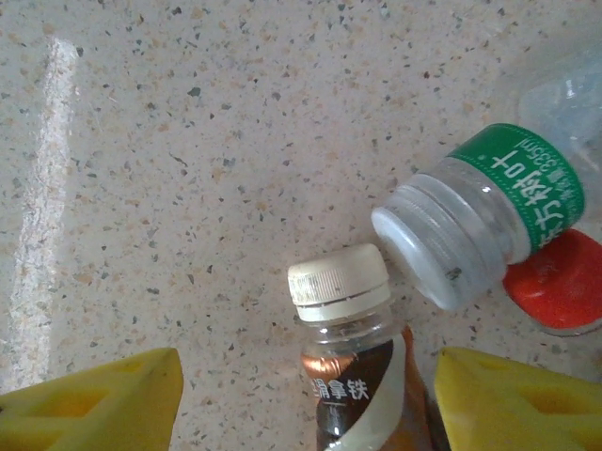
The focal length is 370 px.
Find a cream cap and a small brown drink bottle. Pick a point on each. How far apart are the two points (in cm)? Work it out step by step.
Cream cap: at (339, 283), depth ≈ 11.0 cm
Small brown drink bottle: at (362, 405), depth ≈ 10.6 cm
Difference in the image plane ≈ 3.5 cm
Depth difference = 11.0 − 10.6 = 0.4 cm
Total distance = √(difference in the image plane² + depth difference²) = √(3.5² + 0.4²) = 3.5 cm
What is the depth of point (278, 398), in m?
0.142
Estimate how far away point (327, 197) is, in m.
0.137
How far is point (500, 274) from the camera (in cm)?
10.7
